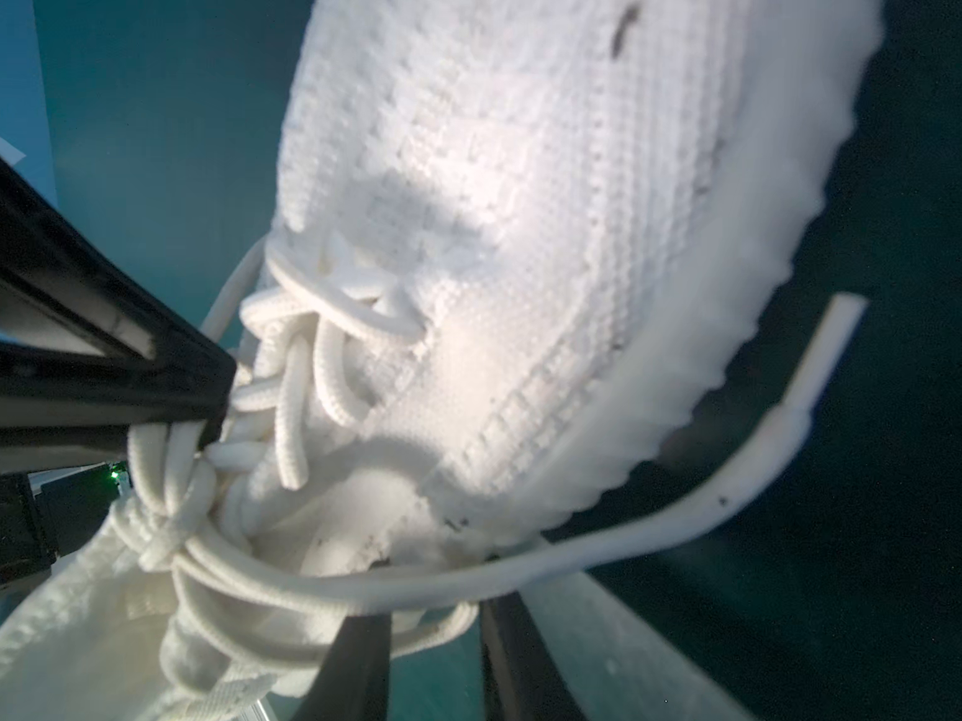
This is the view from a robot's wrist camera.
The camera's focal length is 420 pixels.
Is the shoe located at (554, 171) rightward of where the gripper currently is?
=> yes
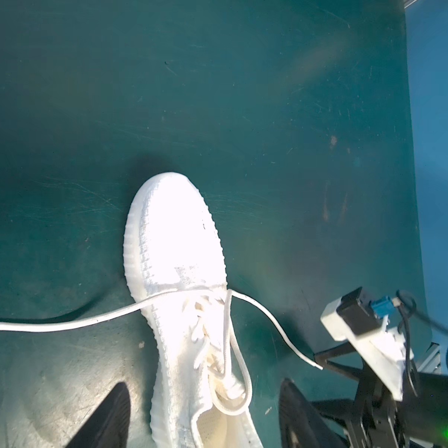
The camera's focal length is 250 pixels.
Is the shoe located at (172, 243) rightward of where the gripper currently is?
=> no
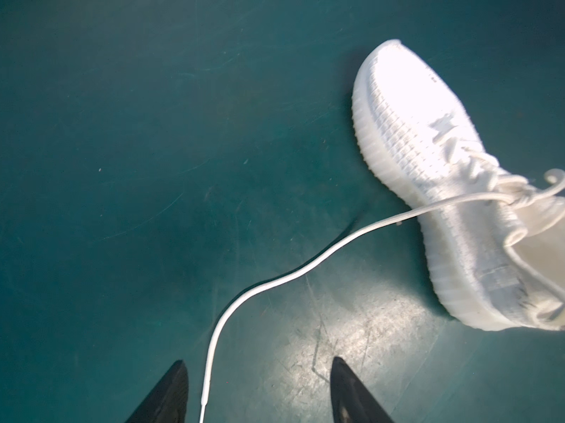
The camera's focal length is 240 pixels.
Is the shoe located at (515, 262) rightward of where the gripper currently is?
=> yes
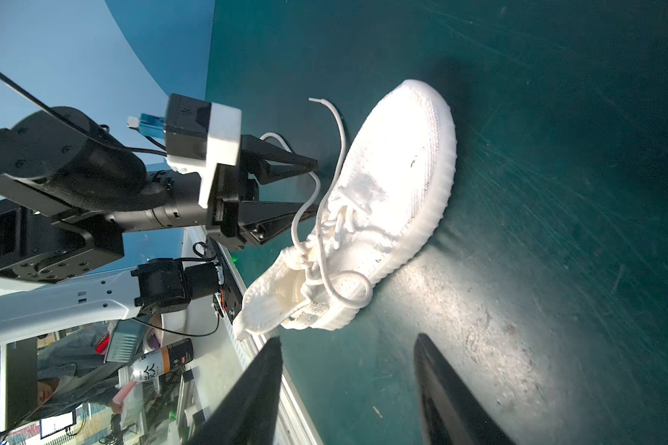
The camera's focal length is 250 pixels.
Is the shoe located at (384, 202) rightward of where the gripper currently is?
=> yes
